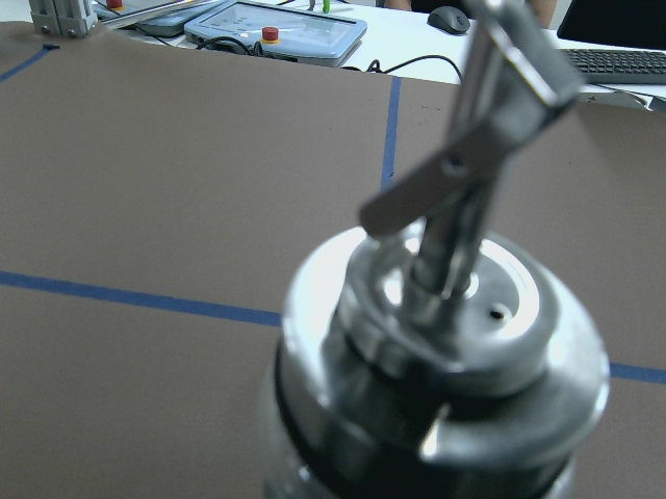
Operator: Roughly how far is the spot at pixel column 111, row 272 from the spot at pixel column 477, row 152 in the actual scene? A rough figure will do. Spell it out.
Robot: twenty-seven centimetres
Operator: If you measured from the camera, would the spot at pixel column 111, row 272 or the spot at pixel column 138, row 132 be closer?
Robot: the spot at pixel column 111, row 272
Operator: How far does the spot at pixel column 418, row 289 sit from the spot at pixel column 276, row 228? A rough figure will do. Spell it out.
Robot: twenty-three centimetres
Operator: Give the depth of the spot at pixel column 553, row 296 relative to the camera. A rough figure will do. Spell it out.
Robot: thirteen centimetres
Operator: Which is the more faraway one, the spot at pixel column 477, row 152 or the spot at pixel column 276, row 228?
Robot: the spot at pixel column 276, row 228
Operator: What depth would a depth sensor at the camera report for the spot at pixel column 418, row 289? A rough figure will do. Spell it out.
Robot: thirteen centimetres
